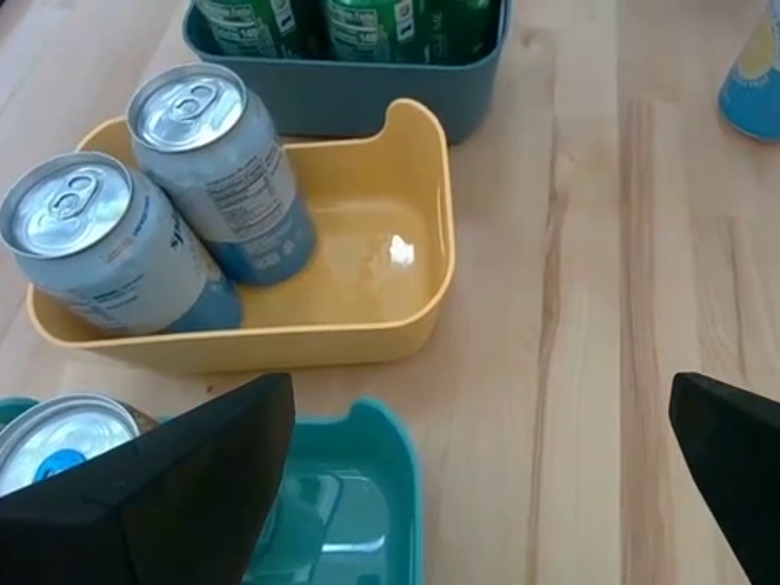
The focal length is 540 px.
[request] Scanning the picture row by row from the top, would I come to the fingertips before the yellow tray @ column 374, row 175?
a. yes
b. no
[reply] b.
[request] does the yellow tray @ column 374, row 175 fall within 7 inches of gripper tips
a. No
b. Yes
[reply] a.
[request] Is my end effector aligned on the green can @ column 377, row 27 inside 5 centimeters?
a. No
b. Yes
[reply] a.
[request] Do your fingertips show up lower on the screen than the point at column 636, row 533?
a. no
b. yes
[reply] a.
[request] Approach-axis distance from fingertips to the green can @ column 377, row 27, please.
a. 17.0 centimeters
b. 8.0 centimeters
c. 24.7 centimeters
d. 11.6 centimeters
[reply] c.
